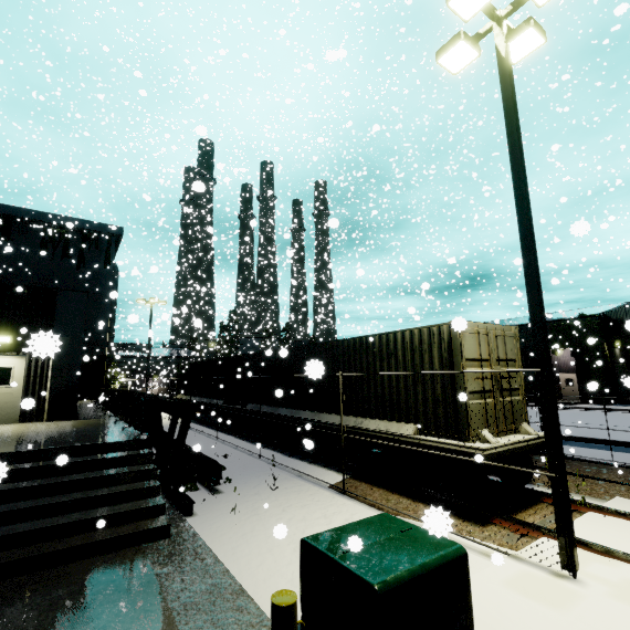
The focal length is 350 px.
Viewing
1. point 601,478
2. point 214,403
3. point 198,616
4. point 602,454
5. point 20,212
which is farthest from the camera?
point 20,212

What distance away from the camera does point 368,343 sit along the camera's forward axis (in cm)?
1041

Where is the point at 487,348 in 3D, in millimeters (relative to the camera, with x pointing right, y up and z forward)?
(4116, -815, 8554)

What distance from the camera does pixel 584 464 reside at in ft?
36.9

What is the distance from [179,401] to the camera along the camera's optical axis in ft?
30.8

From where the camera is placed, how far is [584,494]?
8.81 m

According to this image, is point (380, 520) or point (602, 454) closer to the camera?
point (380, 520)

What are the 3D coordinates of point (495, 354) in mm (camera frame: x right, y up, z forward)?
(4372, -963, 8701)

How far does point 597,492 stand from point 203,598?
936 centimetres

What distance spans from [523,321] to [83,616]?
45.6 meters

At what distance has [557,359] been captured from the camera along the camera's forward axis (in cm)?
3655

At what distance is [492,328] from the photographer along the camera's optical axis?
28.9 ft

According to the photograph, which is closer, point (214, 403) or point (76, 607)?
point (76, 607)

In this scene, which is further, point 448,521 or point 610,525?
point 610,525

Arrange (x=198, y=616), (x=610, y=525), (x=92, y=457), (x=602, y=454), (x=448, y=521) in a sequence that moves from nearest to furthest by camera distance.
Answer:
1. (x=448, y=521)
2. (x=198, y=616)
3. (x=610, y=525)
4. (x=92, y=457)
5. (x=602, y=454)

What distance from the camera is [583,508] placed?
7.73m

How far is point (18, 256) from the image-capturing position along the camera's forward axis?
2595 centimetres

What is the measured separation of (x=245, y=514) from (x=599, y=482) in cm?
905

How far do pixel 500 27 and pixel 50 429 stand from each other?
15411 mm

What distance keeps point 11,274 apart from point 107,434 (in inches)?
946

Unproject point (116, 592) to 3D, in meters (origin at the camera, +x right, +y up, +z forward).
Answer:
(-2.82, -3.95, 4.93)

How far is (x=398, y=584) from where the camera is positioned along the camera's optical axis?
10.8 feet

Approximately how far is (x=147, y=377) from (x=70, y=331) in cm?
1763
